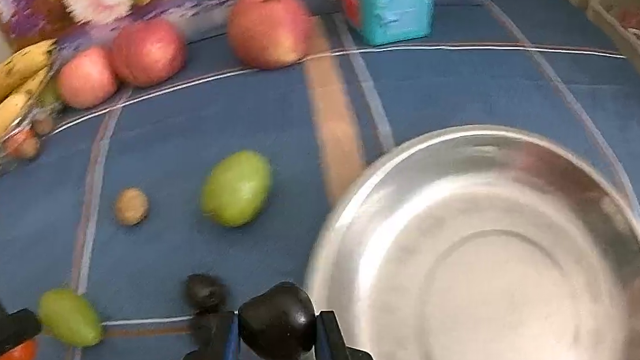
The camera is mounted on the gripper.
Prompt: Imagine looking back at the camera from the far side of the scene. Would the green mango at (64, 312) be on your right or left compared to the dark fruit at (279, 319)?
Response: Right.

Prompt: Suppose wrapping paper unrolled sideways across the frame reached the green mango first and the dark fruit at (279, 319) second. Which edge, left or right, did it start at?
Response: Left.

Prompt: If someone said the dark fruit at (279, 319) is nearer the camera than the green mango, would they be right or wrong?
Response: Right.

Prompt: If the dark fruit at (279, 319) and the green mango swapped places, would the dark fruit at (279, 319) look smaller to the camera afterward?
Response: Yes.

